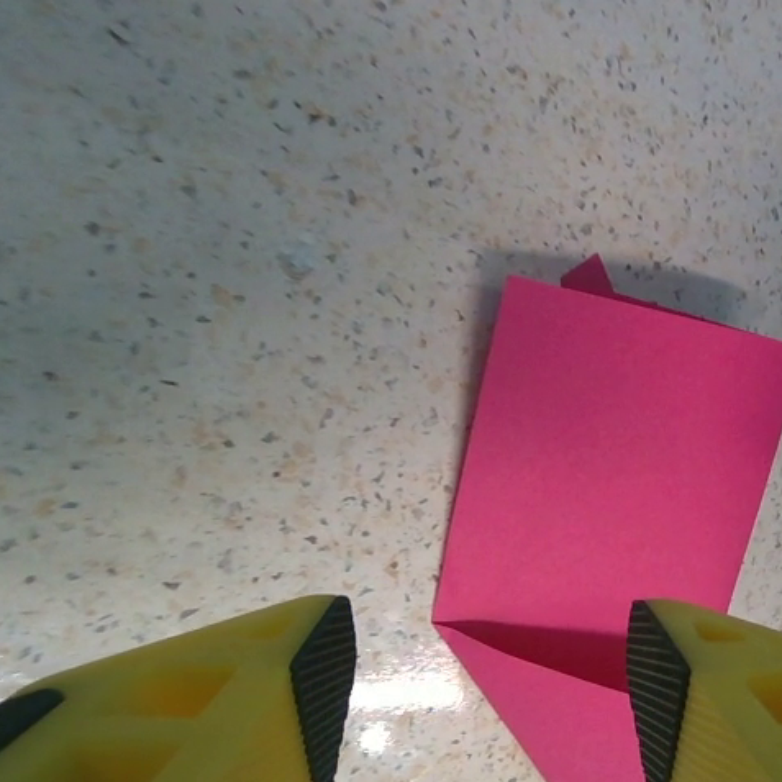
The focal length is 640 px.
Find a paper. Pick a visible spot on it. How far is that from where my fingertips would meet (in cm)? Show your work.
Where the fingertips would meet: pixel (490, 627), depth: about 9.3 cm
Paper: pixel (625, 430), depth: about 17.4 cm
Forward = object depth - fingertip depth = 17.4 - 9.3 = 8.1 cm
Right of the fingertips: about 3.8 cm
Down from the fingertips: about -2.4 cm
Straight-line distance = sqrt(forward^2 + right^2 + down^2) = sqrt(8.1^2 + 3.8^2 + (-2.4)^2) = 9.3 cm
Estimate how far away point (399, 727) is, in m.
0.169
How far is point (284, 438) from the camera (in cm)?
14.7
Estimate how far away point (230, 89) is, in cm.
13.5
